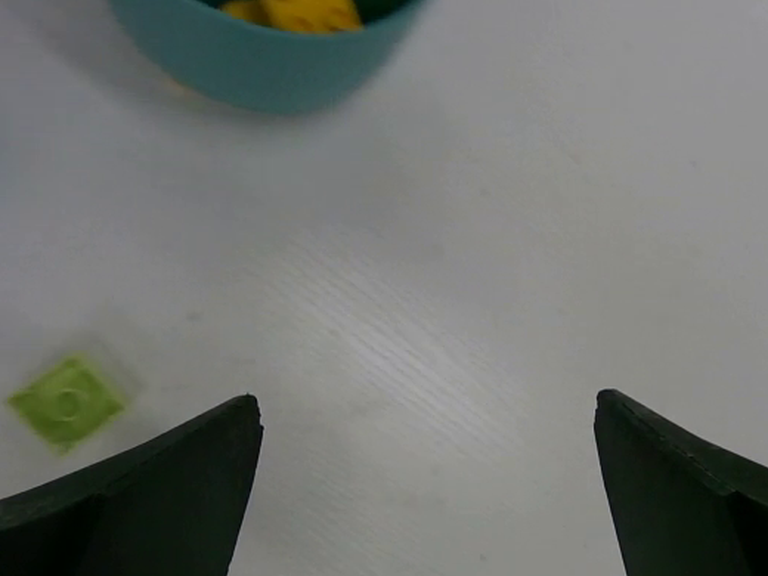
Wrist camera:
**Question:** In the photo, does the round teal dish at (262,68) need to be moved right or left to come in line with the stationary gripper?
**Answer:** right

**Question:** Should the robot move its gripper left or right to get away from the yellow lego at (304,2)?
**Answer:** right

